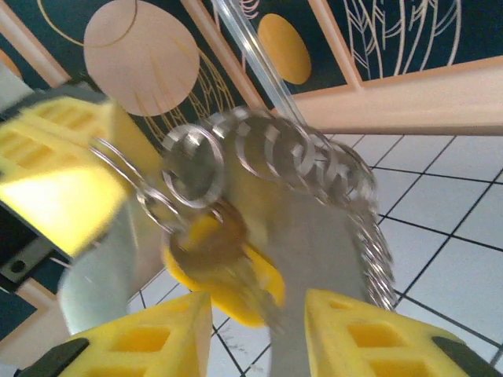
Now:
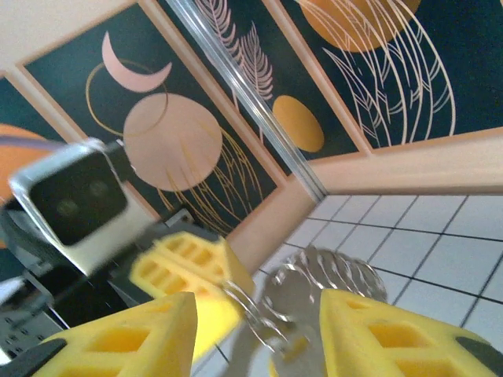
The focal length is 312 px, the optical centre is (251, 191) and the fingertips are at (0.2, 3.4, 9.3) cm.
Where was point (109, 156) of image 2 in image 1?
out of view
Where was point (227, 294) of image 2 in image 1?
[96, 156]
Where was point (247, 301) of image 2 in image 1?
[124, 164]
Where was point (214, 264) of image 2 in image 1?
[92, 126]
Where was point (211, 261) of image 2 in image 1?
[89, 124]
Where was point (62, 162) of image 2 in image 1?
out of view
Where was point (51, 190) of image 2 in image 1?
out of view
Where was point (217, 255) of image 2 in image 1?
[100, 116]
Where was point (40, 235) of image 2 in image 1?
out of view
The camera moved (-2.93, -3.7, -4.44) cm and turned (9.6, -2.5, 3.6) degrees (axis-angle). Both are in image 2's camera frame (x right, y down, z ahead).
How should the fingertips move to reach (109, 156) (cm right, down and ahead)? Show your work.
In image 1: out of view, so can't triangulate
Depth by eye ~ 17.2 cm
Right of the camera = (x - centre x) * depth / focal length = (109 - 251) * 17.2 / 312 = -7.8 cm
Down from the camera = (y - centre y) * depth / focal length = (156 - 191) * 17.2 / 312 = -1.9 cm
Offset = (right, down, depth) - fingertips = (-7.8, -1.9, 17.2) - (0.2, 3.4, 9.3) = (-8.0, -5.3, 7.9) cm
Between the fingers? no
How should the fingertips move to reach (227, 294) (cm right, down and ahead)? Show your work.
In image 1: (96, 156)
Lens distortion: small
Corrected for the turn = (96, 156) rotated by (-9.6, 2.5, -3.6) degrees = (113, 218)
Parallax in x = 113 - 227 = -114 px
Pixels from centre = 113 - 251 = -138 px
Depth = (focal length * move right - pixels from centre * move ahead) / parallax = (312 * (-2.93) - (-138) * (-4.44)) / (-114) = (-914.16 - 612.72) / (-114) = -1526.88 / (-114) = 13.4 cm
Right of the camera = (x - centre x) * depth / focal length = (227 - 251) * 13.4 / 312 = -1.0 cm
Down from the camera = (y - centre y) * depth / focal length = (294 - 191) * 13.4 / 312 = 4.4 cm
Offset = (right, down, depth) - fingertips = (-1.0, 4.4, 13.4) - (0.2, 3.4, 9.3) = (-1.2, 1.0, 4.1) cm
Between the fingers? no
